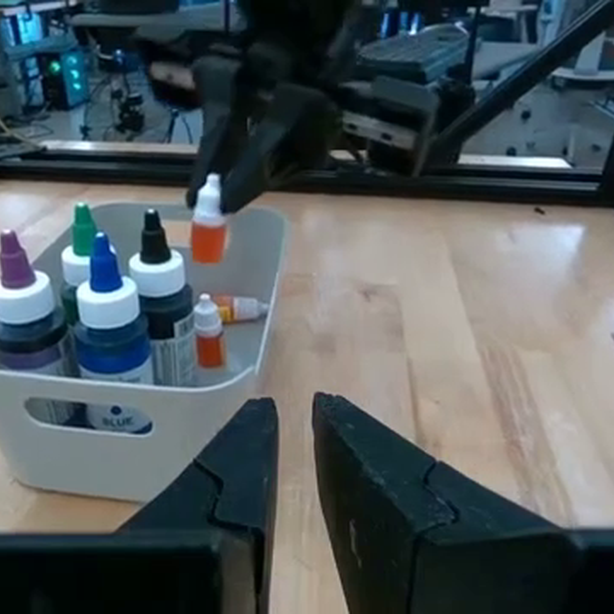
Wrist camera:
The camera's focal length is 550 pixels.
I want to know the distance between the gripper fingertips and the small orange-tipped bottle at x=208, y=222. Close to 19.6 cm.
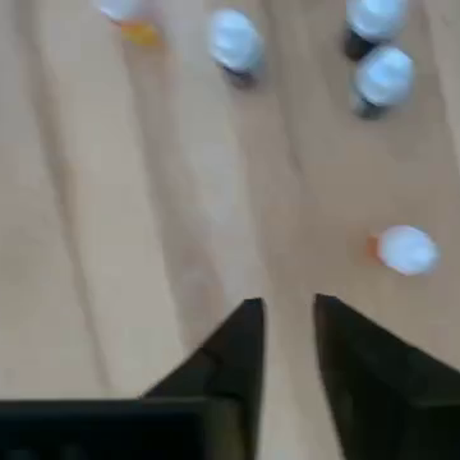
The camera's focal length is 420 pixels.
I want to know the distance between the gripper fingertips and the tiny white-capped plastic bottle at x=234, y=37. Close to 9.8 cm.
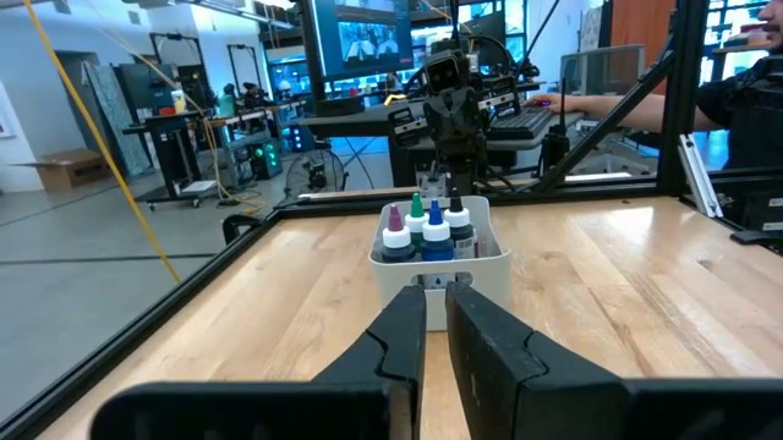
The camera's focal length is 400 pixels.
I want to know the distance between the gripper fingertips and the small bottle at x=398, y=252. Close to 28.1 cm.
